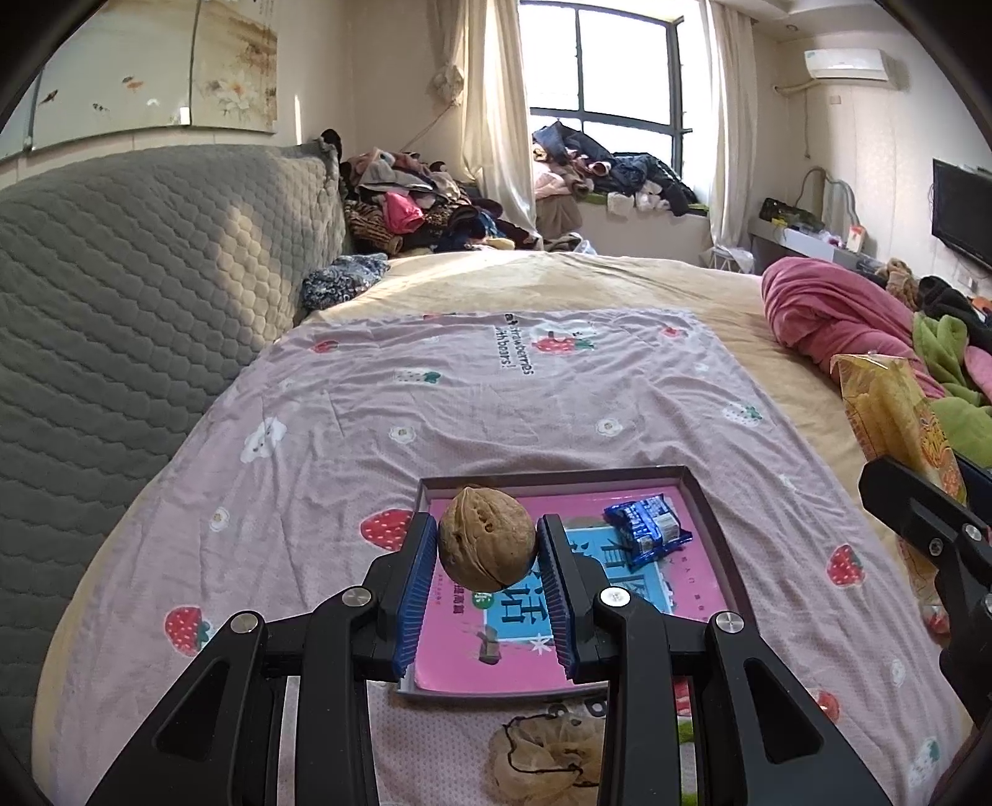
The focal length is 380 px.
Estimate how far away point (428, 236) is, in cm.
157.6
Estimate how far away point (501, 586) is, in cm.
11.3
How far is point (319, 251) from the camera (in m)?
1.134
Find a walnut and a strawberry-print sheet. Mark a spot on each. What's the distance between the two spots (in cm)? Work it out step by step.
Walnut: at (488, 538), depth ≈ 11.0 cm
Strawberry-print sheet: at (434, 403), depth ≈ 55.0 cm
Offset in the image plane ≈ 10.2 cm
Depth offset = 55.0 - 11.0 = 44.0 cm
Distance = √(offset in the image plane² + depth offset²) = √(10.2² + 44.0²) = 45.2 cm
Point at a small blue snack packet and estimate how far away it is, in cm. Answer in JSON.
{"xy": [648, 529], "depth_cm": 34.3}
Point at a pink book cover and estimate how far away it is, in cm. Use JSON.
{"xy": [703, 586], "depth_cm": 30.8}
